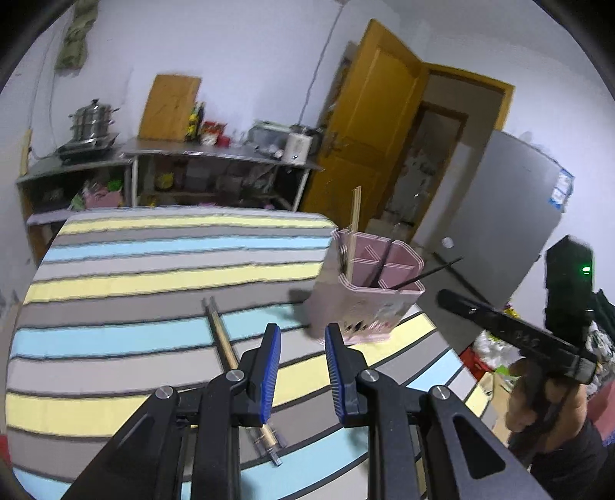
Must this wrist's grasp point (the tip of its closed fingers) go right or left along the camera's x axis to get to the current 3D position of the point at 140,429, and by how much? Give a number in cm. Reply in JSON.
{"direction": "left", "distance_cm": 5.0}

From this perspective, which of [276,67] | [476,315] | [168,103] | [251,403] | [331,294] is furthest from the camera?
[276,67]

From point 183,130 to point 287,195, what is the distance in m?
0.863

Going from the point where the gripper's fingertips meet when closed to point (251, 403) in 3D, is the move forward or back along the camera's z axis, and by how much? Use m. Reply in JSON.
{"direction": "back", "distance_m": 0.061}

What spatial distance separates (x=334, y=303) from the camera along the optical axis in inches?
12.22

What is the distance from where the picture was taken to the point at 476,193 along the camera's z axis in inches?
35.03

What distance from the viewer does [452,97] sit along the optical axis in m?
2.025

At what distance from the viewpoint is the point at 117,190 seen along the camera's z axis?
846 mm

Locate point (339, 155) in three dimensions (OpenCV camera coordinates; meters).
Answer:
(0.250, -0.804, 1.530)

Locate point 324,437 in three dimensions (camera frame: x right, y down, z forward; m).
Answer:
(0.023, 0.192, 0.220)

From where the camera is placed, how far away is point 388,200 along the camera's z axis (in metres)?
3.510

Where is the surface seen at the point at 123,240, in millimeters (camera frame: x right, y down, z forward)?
(-361, -56, 366)

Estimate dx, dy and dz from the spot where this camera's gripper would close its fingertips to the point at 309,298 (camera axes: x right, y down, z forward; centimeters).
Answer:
(0.8, 1.5, 26.5)

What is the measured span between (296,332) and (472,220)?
3.523ft

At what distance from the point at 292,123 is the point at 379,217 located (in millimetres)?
2267

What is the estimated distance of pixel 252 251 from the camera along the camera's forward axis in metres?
0.474

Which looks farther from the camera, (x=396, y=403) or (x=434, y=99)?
(x=434, y=99)

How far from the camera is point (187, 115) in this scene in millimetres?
1092

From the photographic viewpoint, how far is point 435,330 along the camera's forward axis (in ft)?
1.447

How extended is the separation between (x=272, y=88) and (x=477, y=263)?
5.486ft

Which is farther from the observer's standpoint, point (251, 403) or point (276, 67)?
point (276, 67)

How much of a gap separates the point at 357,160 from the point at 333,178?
0.831 ft

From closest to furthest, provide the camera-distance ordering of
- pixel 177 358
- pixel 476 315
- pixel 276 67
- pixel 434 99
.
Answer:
pixel 476 315
pixel 177 358
pixel 276 67
pixel 434 99

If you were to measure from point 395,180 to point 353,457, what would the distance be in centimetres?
366.7

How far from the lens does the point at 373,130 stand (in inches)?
59.77

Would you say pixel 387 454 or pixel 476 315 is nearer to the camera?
pixel 387 454

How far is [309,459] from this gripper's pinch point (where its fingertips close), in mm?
182
